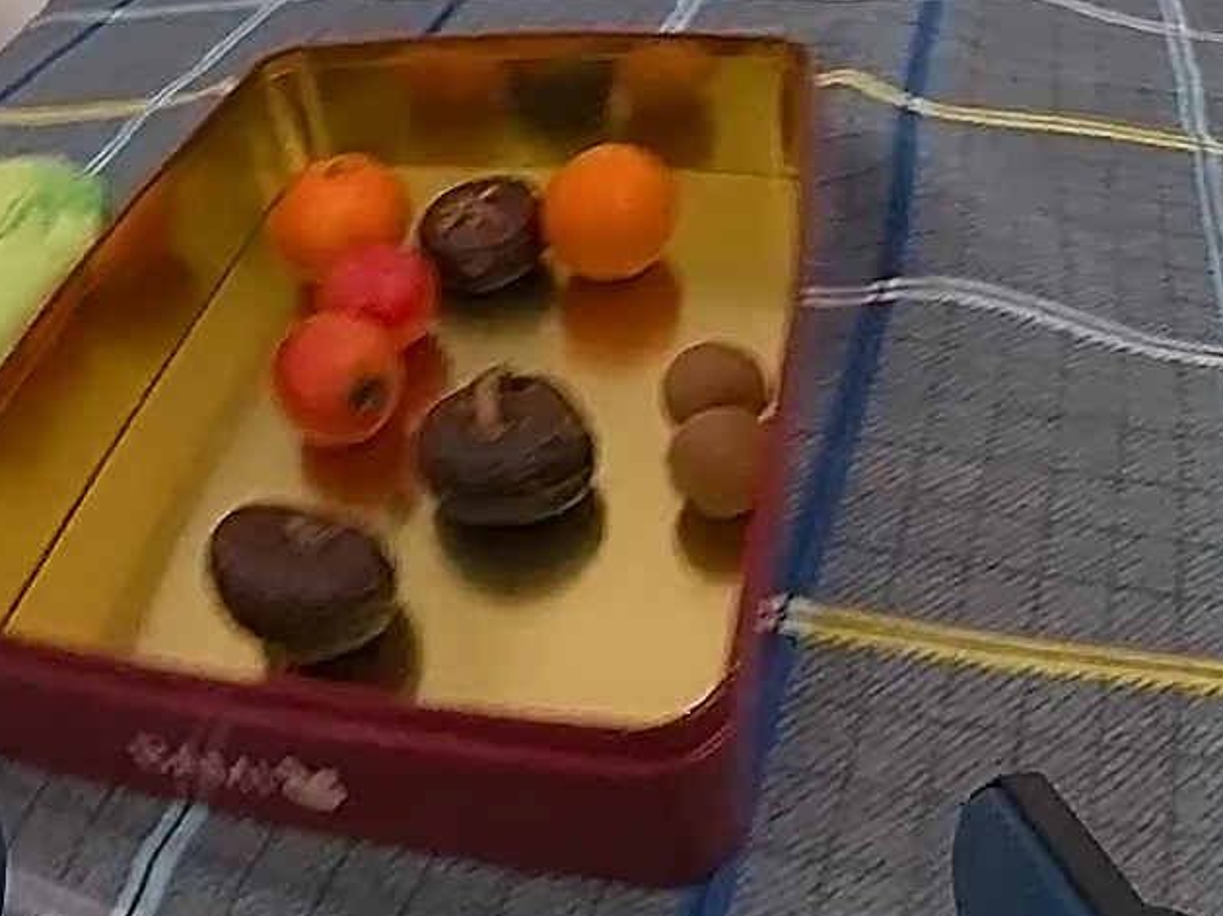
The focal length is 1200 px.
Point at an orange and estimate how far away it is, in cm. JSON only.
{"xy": [611, 199], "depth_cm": 31.5}
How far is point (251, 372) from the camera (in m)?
0.335
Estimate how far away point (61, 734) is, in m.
0.221
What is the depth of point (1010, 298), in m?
0.297
